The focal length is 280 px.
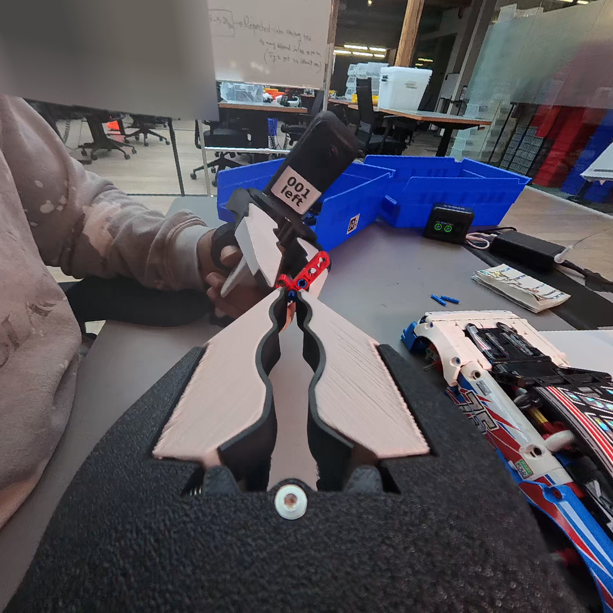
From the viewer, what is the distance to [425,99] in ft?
14.327

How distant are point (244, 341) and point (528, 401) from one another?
22.9 centimetres

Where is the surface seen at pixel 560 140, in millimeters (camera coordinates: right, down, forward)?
(3419, -2229, 4109)

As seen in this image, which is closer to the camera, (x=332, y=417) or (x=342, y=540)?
(x=342, y=540)

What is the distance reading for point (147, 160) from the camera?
3.869 m

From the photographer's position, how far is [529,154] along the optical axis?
4.509m

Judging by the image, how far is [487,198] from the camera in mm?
622

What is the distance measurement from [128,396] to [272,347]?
0.211m

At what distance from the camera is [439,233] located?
1.884ft

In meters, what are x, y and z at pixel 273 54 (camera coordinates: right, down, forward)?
(-0.228, -1.698, 2.001)

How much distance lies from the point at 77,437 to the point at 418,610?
262mm

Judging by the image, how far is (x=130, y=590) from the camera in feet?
0.127

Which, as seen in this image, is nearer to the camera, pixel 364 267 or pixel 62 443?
pixel 62 443

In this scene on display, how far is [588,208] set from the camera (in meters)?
3.687

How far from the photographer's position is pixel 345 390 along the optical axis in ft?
0.259

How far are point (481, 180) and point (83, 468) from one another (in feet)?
2.349

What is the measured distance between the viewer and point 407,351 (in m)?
0.319

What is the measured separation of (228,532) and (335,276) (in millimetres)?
405

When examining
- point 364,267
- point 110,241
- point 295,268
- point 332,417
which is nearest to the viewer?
point 332,417

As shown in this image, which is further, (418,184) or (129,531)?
(418,184)

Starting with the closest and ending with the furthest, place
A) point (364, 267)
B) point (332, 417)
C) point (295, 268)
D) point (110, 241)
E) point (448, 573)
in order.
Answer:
point (448, 573) → point (332, 417) → point (295, 268) → point (110, 241) → point (364, 267)

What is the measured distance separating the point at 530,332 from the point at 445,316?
0.079 meters

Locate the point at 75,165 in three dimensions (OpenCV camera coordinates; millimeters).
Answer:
(-273, -164, 331)
